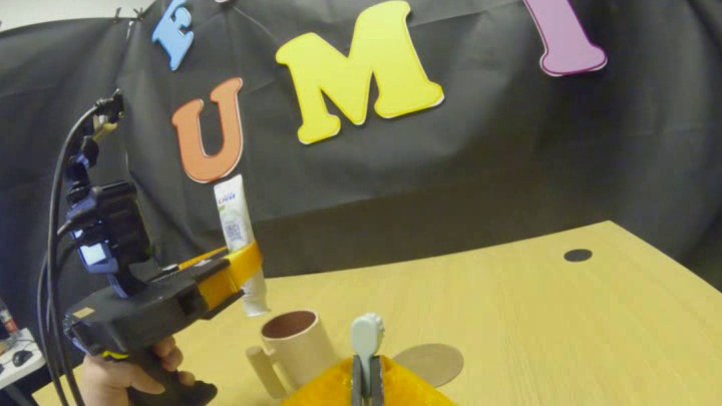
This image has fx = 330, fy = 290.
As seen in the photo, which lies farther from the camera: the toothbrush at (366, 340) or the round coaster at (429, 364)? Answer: the round coaster
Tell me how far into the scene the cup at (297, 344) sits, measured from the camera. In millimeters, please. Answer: 304 mm
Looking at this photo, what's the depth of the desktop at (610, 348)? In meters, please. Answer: 0.232 m
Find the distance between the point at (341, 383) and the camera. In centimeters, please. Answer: 11.3 cm
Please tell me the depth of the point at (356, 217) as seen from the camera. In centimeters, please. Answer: 72.1 cm
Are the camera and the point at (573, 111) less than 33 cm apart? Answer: no
